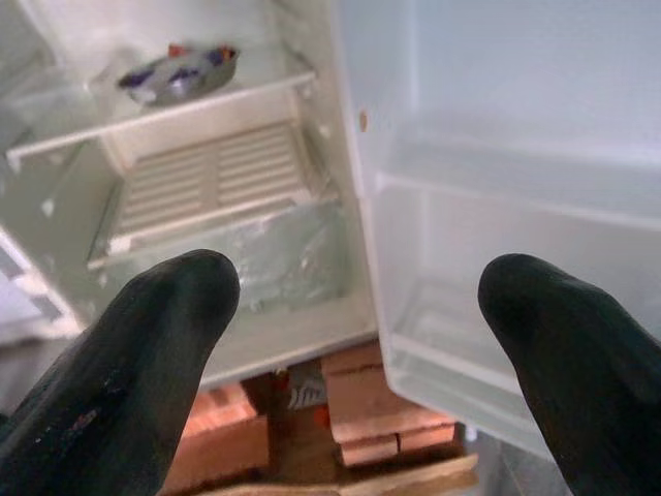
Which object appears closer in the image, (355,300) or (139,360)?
(139,360)

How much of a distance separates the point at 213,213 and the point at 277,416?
47.8 cm

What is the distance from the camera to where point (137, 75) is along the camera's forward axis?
0.53 meters

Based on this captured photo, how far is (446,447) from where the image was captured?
28.52 inches

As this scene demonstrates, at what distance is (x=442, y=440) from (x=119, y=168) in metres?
0.74

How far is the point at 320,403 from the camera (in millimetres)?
871

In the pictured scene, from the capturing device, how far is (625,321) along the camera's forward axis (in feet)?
0.21

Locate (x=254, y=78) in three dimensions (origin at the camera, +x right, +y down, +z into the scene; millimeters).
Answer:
(-103, -220, 537)

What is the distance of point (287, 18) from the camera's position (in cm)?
58.5

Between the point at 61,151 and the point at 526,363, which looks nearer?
the point at 526,363

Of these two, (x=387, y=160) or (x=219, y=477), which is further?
(x=219, y=477)

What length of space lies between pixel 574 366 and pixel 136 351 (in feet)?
0.23

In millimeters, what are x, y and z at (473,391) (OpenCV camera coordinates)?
(160, 163, 480)

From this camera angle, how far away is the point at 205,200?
637 millimetres

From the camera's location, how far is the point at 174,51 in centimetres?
57.0

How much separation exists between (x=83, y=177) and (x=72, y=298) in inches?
7.87

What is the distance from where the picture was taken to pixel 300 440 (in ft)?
2.71

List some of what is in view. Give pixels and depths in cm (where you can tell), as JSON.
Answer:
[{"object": "dish", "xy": [178, 70], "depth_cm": 51.1}, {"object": "glass-fronted drawer", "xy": [279, 258]}]
